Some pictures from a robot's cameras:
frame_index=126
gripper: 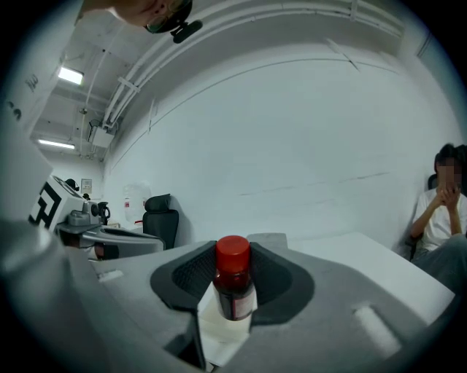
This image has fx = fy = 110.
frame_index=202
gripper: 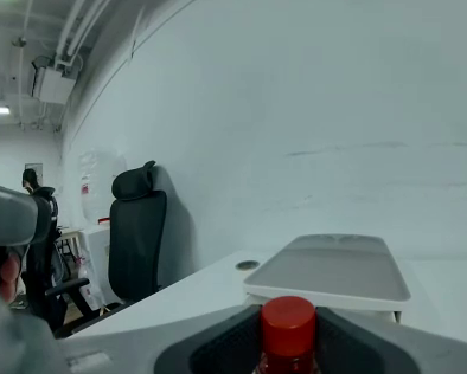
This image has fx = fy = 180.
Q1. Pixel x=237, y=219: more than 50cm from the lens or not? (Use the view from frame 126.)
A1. Yes.

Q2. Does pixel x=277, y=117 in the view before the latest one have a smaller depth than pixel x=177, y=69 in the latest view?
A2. Yes.

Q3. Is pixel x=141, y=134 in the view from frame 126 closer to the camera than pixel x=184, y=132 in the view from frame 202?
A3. No.

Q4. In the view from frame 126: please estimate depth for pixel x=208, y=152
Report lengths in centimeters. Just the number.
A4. 81.3

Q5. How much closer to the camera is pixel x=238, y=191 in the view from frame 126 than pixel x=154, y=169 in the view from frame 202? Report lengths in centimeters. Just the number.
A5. 23.5

